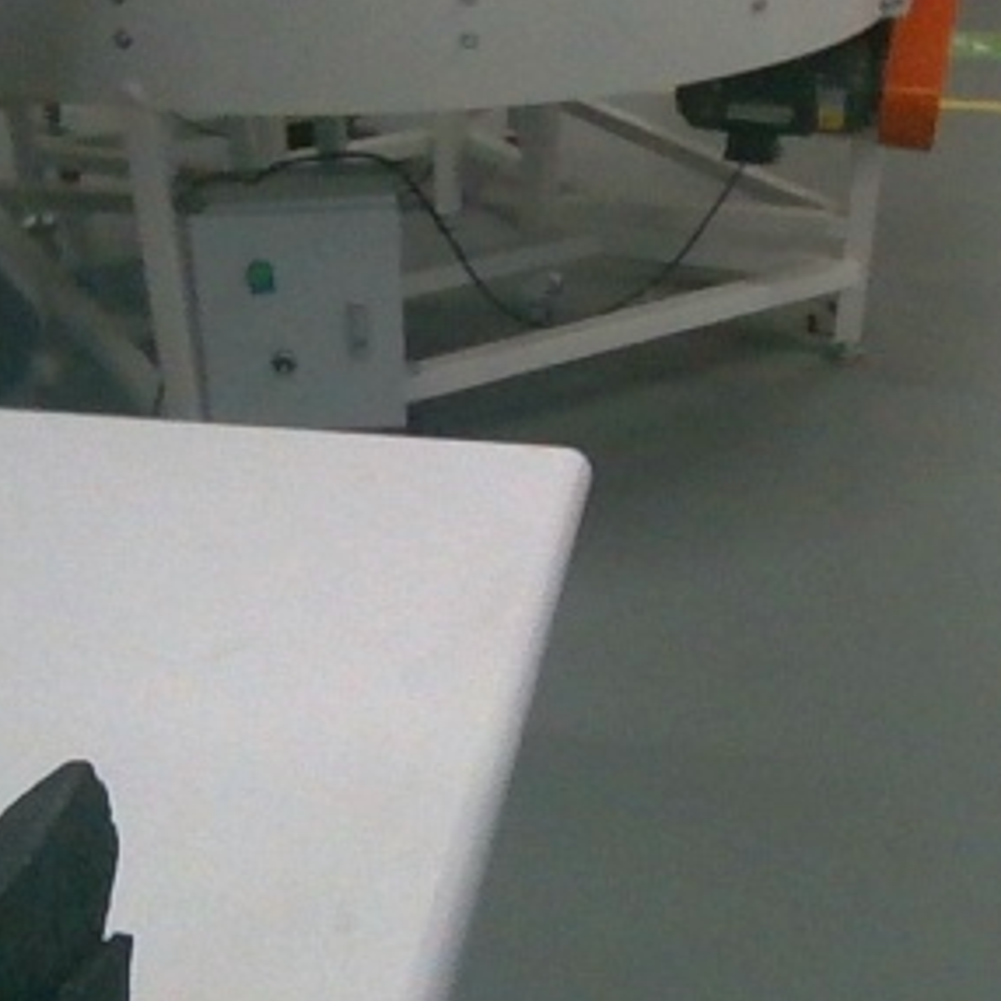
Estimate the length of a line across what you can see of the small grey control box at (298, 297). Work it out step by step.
Physical size ≈ 25.2 cm
Opposite edges: (193, 301), (400, 294)
Apparent size = √((400 − 193)² + (301 − 294)²) = 207 px
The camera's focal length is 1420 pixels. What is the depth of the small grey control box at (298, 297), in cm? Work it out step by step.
Depth = focal length × physical size / apparent size = 1420 × 25.2 / 207 = 172.9 cm
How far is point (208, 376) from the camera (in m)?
1.782
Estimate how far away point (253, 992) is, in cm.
39.1
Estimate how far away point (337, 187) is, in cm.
173.5
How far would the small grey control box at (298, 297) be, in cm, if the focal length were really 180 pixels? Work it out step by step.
Depth = focal length × physical size / apparent size = 180 × 25.2 / 207 = 21.9 cm
